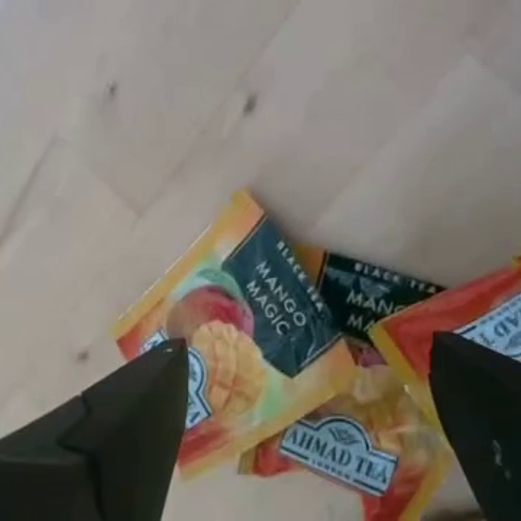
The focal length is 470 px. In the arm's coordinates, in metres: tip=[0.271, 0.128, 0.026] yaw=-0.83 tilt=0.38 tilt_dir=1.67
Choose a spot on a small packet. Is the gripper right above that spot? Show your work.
Small packet: pixel (233, 301)
Where the gripper would land: (325, 320)
Error right in the picture ~ -0.028 m
Error up in the picture ~ 0.003 m
Picture right, in the arm's axes = (cos(yaw), sin(yaw)) = (cos(-0.83), sin(-0.83)) = (0.675, -0.738)
Picture up, in the arm's axes = (-sin(yaw), cos(yaw)) = (0.738, 0.675)
Move = error right * picture right + error up * picture up = -0.028 * (0.675, -0.738) + 0.003 * (0.738, 0.675) = (-0.017, 0.023) m
Goal = tip + move = (0.271, 0.128) + (-0.017, 0.023) = (0.254, 0.151) m
Distance to move = sqrt((-0.017)**2 + 0.023**2) = 0.029 m
Lined up (within 0.02 m)? 0.029 >= 0.02, so no
